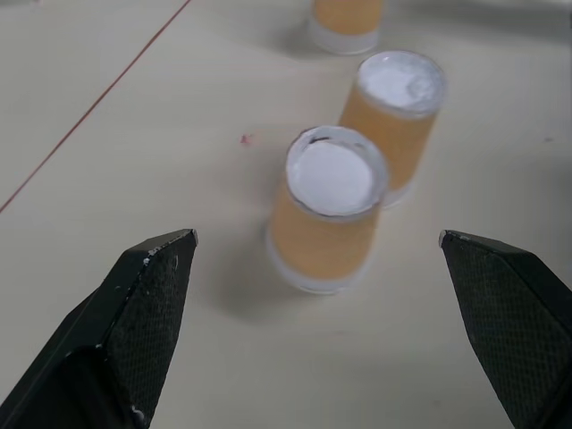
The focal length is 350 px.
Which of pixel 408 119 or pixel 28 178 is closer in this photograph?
pixel 408 119

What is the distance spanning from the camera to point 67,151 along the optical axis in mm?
272

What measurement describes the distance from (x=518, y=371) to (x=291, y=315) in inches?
6.22

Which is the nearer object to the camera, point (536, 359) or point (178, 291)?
point (536, 359)

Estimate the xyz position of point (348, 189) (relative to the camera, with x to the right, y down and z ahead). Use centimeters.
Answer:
(2.9, -1.3, 16.7)

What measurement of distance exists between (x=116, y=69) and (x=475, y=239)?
13.16 inches

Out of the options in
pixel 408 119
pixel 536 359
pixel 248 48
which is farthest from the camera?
pixel 248 48

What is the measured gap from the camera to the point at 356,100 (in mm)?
203

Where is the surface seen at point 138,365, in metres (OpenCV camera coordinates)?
(-0.027, 0.028, 0.065)

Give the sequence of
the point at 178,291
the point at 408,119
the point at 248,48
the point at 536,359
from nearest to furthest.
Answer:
the point at 536,359 < the point at 178,291 < the point at 408,119 < the point at 248,48

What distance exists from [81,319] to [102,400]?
1.4 cm

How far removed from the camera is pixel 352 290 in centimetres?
22.4

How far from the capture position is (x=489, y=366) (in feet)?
0.255

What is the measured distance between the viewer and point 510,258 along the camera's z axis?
7.5 centimetres

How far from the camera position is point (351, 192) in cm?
16.7

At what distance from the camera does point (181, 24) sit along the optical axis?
350 millimetres

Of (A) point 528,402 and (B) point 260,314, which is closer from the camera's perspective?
(A) point 528,402

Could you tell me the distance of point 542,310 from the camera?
6.3 cm

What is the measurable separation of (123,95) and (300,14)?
19.6 centimetres

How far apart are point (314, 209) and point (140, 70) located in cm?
24.8

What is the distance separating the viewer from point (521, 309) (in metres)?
0.068

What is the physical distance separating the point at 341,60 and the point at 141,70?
0.185 metres

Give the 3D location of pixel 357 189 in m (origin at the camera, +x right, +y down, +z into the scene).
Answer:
(0.034, -0.012, 0.167)
